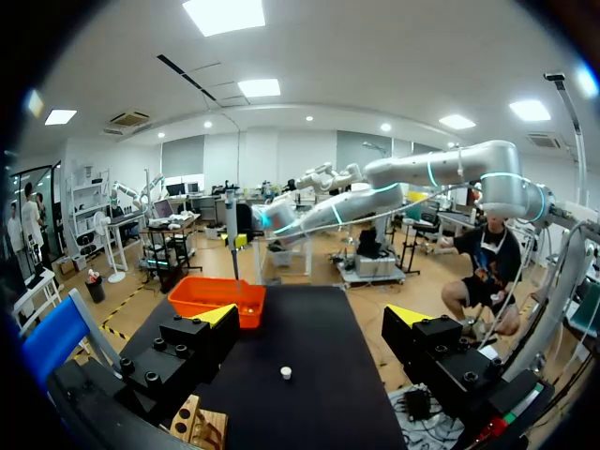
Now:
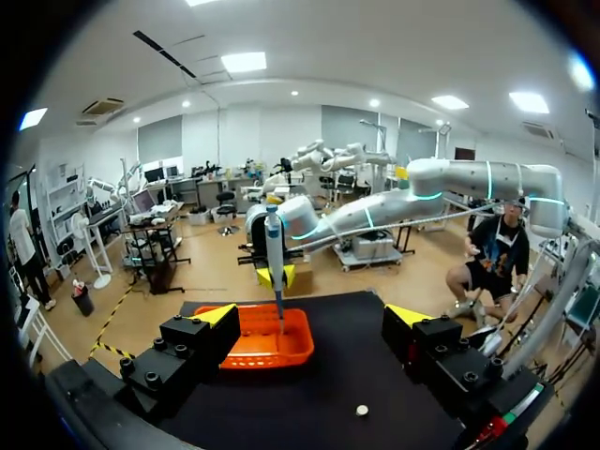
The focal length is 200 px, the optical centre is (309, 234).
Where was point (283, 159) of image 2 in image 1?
[291, 180]
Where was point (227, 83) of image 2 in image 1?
[245, 107]
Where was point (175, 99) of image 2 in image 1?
[198, 120]
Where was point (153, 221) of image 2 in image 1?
[169, 226]
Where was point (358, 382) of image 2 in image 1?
[295, 351]
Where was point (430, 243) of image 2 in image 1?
[438, 264]
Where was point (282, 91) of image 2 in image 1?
[297, 116]
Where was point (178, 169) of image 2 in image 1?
[199, 186]
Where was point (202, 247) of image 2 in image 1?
[215, 258]
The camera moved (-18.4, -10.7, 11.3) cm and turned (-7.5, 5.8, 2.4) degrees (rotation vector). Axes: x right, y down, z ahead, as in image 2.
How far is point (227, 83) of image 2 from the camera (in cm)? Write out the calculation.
In image 1: (245, 107)
Lens distortion: too large to triangulate
Depth ≈ 251.3 cm
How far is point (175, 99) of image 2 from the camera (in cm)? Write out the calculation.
In image 1: (198, 120)
Lens distortion: too large to triangulate
Depth ≈ 256.7 cm
